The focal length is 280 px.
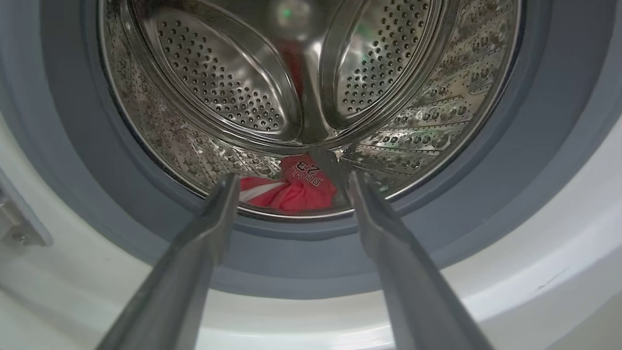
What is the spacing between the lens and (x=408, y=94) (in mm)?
536

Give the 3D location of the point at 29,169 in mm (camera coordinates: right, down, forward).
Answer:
(-165, -3, 155)

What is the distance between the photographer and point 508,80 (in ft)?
0.702

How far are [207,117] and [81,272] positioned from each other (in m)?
0.380

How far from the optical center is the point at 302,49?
484 millimetres

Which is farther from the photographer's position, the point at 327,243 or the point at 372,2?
the point at 372,2

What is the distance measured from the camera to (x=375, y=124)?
57.6 centimetres

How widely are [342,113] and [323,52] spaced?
0.130m

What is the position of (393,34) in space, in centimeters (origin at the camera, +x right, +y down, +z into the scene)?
(14.4, -24.8, 49.3)

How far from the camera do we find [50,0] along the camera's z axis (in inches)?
4.57

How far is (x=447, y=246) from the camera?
22.9 centimetres

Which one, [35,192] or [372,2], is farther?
[372,2]

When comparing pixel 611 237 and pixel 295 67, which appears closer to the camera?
pixel 611 237

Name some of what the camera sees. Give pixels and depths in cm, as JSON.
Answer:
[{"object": "washing machine", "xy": [594, 211], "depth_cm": 21.7}]

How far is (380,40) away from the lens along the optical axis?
1.627 ft

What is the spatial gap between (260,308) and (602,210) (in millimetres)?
293

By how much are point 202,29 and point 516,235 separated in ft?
1.645

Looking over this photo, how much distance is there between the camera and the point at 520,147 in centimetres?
20.4
